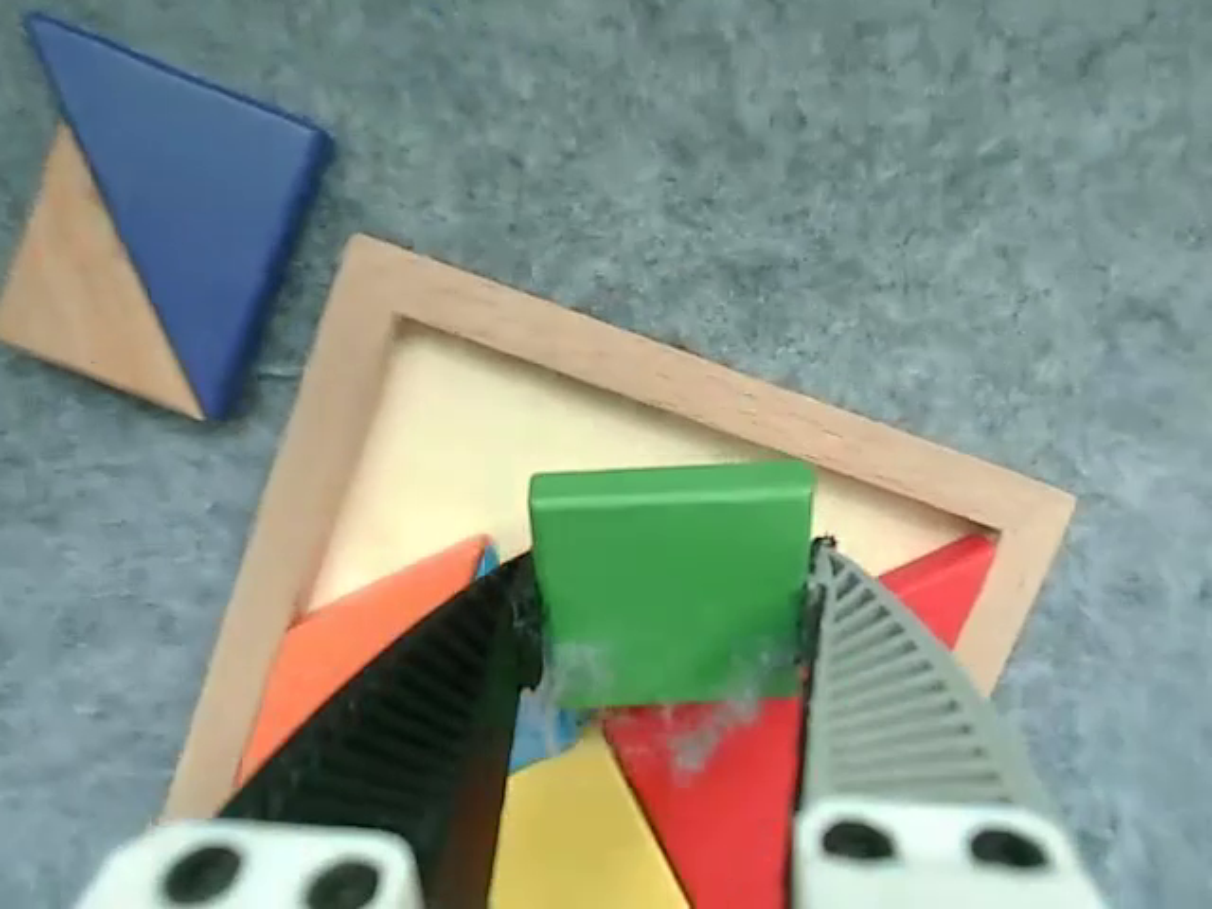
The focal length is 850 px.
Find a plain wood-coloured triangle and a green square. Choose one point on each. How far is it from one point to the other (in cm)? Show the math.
Plain wood-coloured triangle: pixel (84, 292), depth ≈ 12.8 cm
Green square: pixel (665, 531), depth ≈ 11.2 cm
Offset in the image plane ≈ 9.2 cm
Depth offset = 12.8 - 11.2 = 1.6 cm
Straight-line distance = √(offset in the image plane² + depth offset²) = √(9.2² + 1.6²) = 9.3 cm
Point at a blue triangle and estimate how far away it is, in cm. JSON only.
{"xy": [182, 180], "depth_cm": 12.7}
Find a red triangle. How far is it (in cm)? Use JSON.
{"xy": [730, 805], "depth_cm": 14.0}
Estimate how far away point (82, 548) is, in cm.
14.2
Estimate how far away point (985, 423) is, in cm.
14.3
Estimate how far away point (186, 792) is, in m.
0.138
